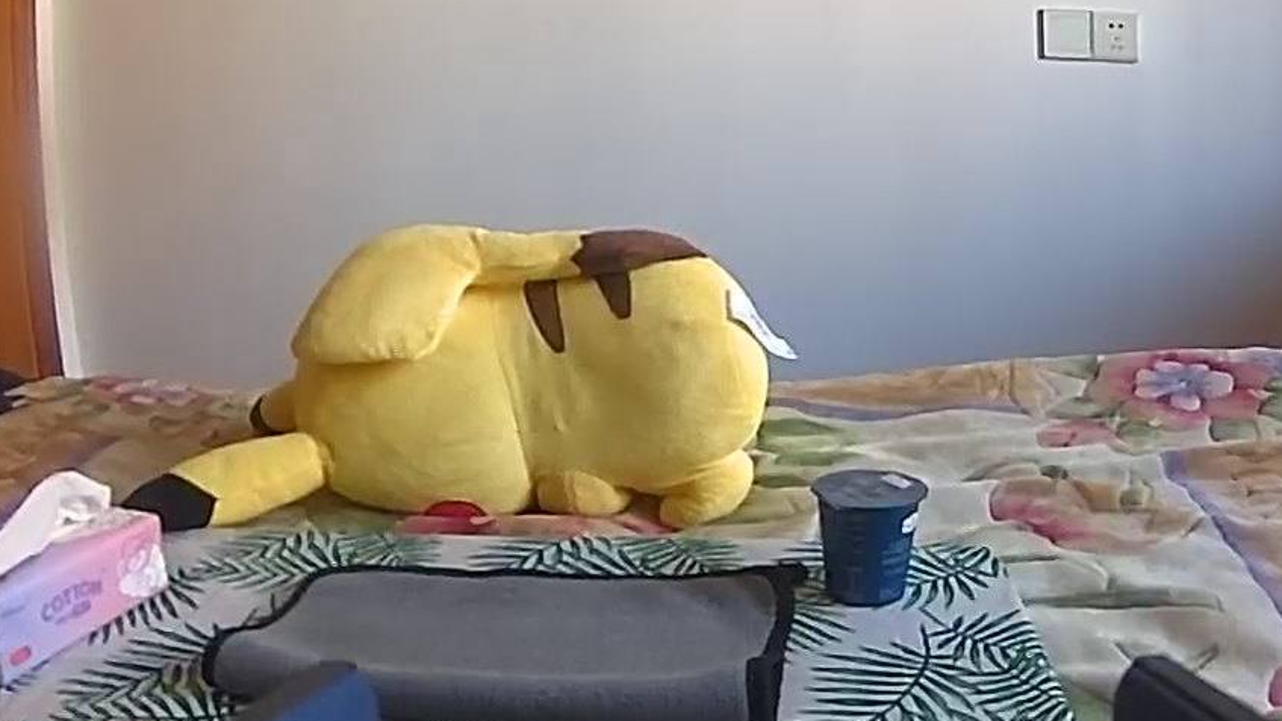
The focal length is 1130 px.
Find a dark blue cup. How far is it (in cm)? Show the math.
Location: (866, 508)
Endpoints: (869, 470), (869, 605)
Span in pixels = 605 - 470 = 135 px
Actual span ≈ 7.9 cm
Depth = focal length × actual span / span in pixels = 1130 × 7.9 / 135 = 66.1 cm
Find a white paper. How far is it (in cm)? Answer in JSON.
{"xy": [67, 500], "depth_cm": 58.8}
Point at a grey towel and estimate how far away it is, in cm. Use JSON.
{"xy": [480, 652], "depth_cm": 56.3}
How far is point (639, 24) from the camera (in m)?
1.758
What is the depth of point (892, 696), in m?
0.546
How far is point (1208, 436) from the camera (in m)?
0.974
